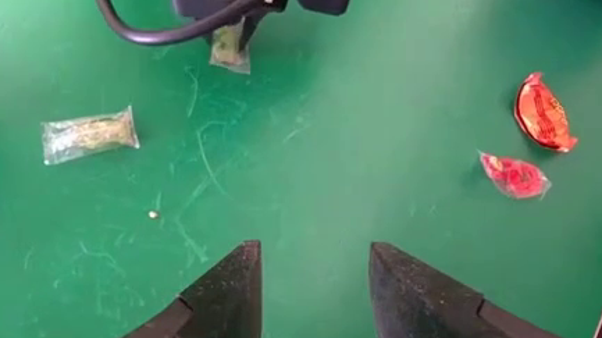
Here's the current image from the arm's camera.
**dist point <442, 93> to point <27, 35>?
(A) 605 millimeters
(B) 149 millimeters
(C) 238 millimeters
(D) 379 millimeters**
D

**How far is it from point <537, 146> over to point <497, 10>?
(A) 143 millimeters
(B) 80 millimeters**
A

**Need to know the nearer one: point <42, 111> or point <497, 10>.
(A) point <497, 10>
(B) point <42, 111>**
B

